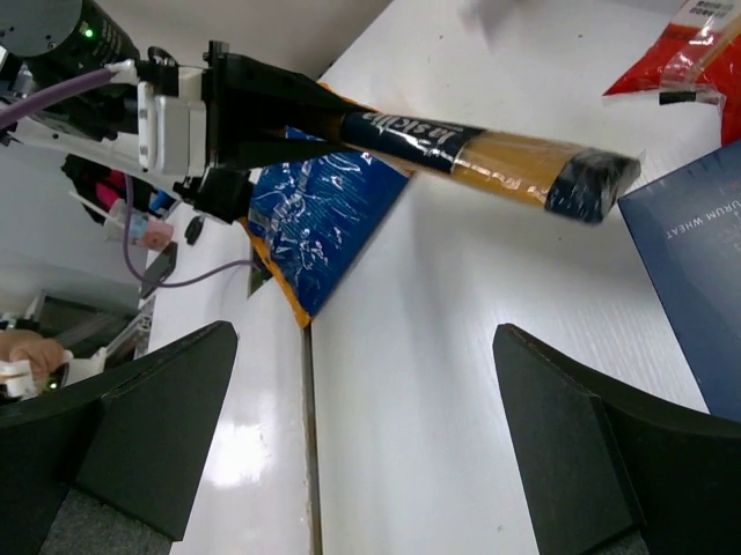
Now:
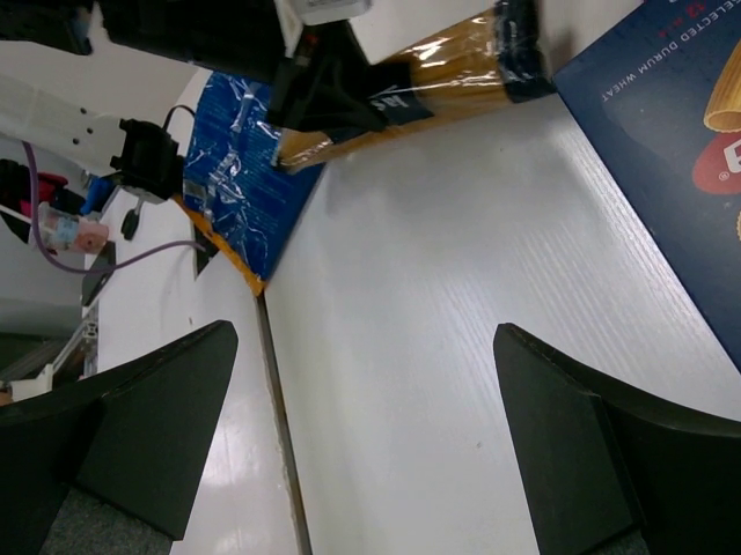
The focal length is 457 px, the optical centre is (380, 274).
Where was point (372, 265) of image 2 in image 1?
[418, 325]
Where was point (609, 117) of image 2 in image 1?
[671, 255]
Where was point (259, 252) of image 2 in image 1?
[311, 290]
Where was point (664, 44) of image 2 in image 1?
[735, 197]
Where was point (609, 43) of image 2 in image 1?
[680, 180]
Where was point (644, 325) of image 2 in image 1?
hidden
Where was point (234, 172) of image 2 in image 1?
[298, 213]
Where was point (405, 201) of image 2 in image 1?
[458, 269]
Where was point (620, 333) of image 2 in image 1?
hidden
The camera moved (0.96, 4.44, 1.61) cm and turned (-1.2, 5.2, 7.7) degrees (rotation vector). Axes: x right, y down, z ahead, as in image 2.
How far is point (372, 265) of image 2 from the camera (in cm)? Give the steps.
In image 1: (418, 325)
Lens distortion: small
Corrected for the turn = (418, 325) rotated by (1.2, -5.2, -7.7) degrees = (382, 312)
Shift in y = 312 - 265 = 47 px
Pixels from centre = 312 - 274 = 38 px
Depth = (focal length * move down - pixels from centre * move ahead) / shift = (457 * 4.44 - 38 * 1.61) / 47 = (2029.08 - 61.18) / 47 = 1967.9 / 47 = 41.9 cm
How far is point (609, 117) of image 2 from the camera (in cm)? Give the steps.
In image 1: (671, 255)
Lens distortion: small
Corrected for the turn = (671, 255) rotated by (1.2, -5.2, -7.7) degrees = (611, 212)
Shift in y = 212 - 117 = 95 px
Pixels from centre = 212 - 274 = -62 px
Depth = (focal length * move down - pixels from centre * move ahead) / shift = (457 * 4.44 - (-62) * 1.61) / 95 = (2029.08 - (-99.82)) / 95 = 2128.9 / 95 = 22.4 cm
